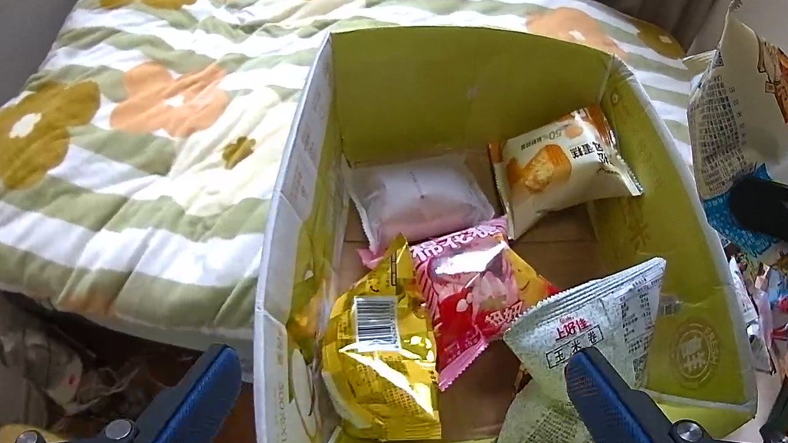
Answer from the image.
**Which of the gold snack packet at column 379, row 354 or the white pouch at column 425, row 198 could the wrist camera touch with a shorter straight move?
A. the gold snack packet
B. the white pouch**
A. the gold snack packet

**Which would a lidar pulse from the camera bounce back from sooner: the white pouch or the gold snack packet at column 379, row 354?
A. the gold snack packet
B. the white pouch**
A. the gold snack packet

